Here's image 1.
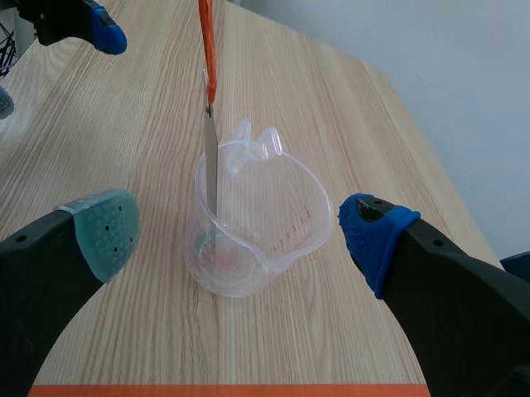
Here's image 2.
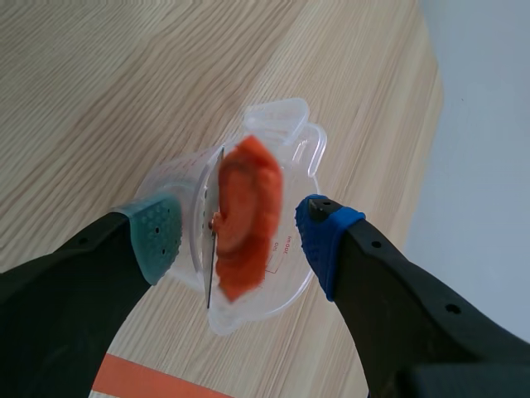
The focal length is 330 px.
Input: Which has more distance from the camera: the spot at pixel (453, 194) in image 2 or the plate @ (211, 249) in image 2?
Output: The spot at pixel (453, 194) in image 2
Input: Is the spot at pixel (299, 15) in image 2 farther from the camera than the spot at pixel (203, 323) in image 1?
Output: Yes
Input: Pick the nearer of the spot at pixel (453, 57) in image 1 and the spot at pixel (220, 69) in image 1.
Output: The spot at pixel (220, 69) in image 1
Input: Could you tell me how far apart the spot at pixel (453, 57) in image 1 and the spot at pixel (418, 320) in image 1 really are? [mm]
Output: 803 mm
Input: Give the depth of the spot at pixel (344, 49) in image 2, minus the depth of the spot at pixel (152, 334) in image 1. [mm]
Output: 172 mm
